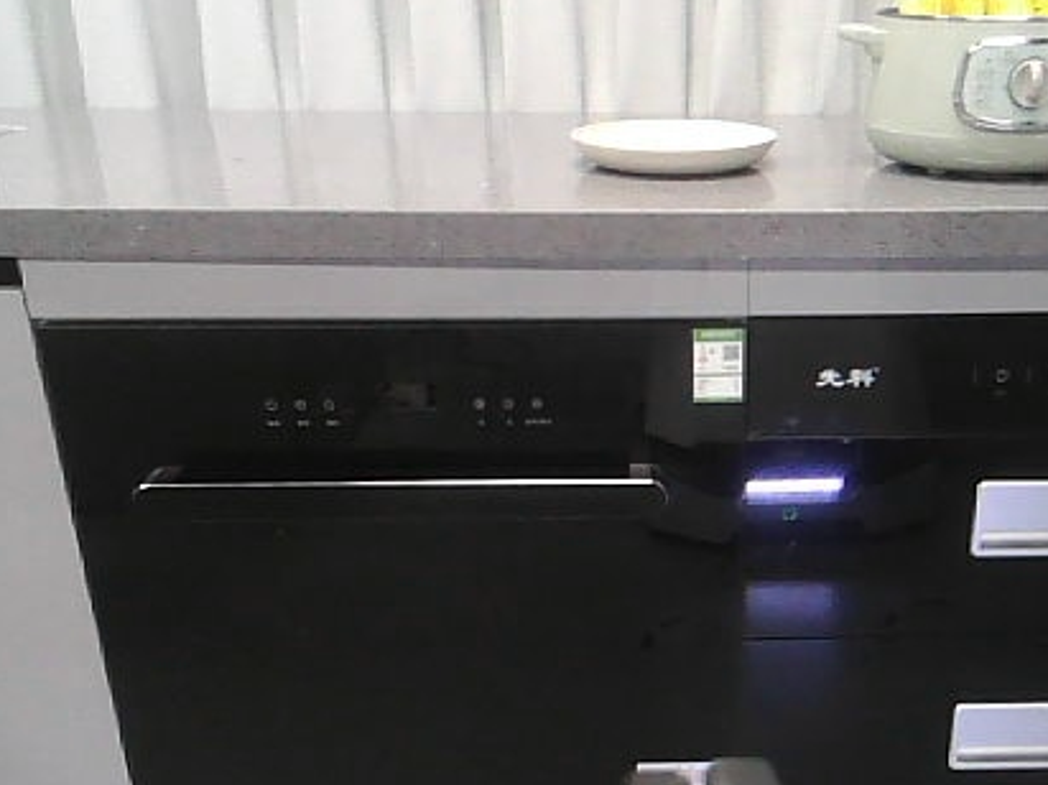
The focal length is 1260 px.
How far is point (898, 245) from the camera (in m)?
1.036
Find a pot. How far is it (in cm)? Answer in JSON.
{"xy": [985, 95], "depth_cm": 111.3}
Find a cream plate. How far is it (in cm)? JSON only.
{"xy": [623, 138], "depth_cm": 122.0}
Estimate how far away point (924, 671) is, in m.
1.226
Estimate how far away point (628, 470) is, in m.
1.098
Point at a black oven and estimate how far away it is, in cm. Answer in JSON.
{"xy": [1013, 574], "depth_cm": 117.8}
